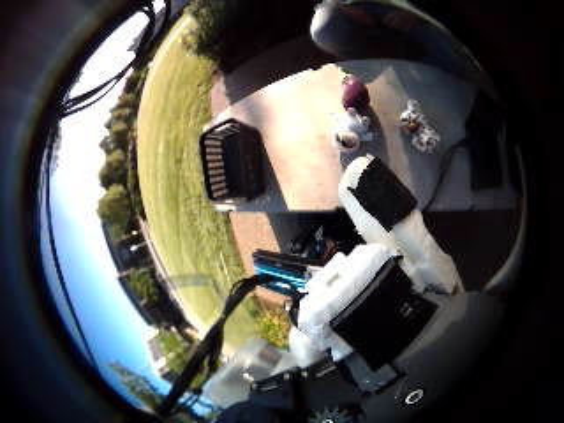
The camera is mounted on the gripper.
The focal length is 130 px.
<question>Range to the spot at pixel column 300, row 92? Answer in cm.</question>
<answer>41.9 cm from the camera.</answer>
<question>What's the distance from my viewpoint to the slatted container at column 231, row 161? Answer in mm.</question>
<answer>Maybe 670 mm.</answer>
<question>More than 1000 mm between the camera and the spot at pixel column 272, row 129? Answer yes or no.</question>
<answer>no</answer>
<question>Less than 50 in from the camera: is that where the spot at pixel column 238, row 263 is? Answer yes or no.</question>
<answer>no</answer>
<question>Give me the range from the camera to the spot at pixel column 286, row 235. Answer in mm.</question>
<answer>I'd say 1298 mm.</answer>
